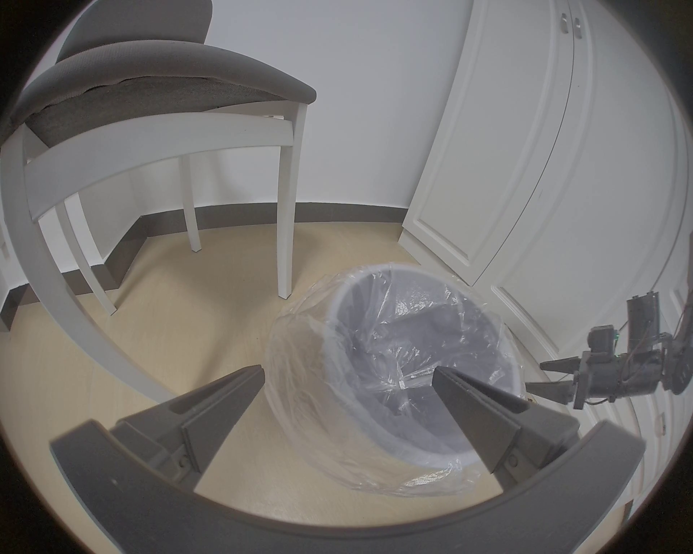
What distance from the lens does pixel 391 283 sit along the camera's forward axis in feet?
0.770

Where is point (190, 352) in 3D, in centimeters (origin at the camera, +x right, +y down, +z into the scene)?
(-32.0, 15.3, 29.9)

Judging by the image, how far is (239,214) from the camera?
0.650 meters

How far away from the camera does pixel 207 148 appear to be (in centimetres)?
12.8

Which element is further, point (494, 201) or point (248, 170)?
point (248, 170)

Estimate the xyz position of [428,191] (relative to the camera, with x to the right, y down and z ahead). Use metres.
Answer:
(0.311, -0.328, 0.637)

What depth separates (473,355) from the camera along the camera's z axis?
0.669 ft

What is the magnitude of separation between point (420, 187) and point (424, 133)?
0.336 m

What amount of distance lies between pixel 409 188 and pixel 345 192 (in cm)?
36.8

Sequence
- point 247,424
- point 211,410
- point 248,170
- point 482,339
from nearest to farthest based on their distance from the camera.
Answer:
point 211,410
point 482,339
point 247,424
point 248,170

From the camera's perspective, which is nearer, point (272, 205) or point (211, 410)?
point (211, 410)

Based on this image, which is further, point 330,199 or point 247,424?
point 330,199

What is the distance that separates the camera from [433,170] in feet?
1.945

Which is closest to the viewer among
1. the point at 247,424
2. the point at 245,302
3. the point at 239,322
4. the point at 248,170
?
the point at 247,424

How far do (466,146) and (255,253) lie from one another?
2.539 feet

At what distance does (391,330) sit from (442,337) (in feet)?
0.251

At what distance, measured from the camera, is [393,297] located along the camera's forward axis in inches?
9.28

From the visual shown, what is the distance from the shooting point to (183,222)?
55.6 centimetres

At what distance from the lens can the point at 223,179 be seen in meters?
0.544

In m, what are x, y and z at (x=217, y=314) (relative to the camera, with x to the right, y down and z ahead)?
(-0.304, 0.087, 0.384)

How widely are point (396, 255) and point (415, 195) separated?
0.851 feet

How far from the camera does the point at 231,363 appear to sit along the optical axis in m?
0.313

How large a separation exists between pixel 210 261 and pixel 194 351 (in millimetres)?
303
